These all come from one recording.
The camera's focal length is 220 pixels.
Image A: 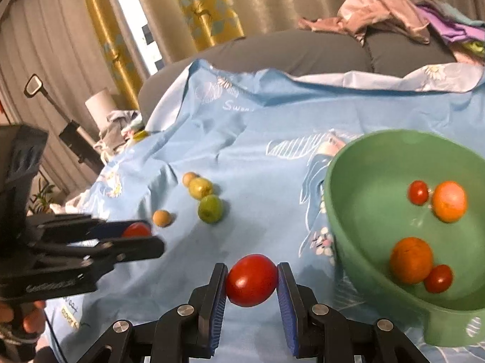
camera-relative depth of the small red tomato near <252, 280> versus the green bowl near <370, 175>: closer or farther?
Closer
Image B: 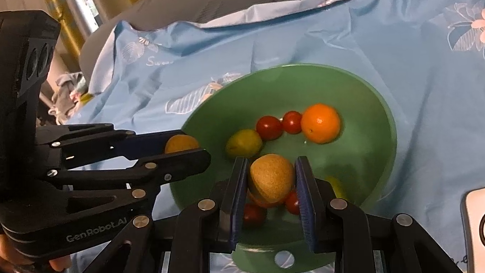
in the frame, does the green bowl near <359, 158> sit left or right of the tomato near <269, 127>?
Right
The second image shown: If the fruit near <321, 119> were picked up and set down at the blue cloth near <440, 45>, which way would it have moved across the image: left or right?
Right
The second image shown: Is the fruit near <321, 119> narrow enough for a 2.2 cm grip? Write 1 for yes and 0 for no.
0
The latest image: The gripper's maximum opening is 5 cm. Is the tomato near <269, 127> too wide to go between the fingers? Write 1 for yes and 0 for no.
0
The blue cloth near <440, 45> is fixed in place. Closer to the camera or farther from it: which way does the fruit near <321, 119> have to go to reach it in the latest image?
Farther
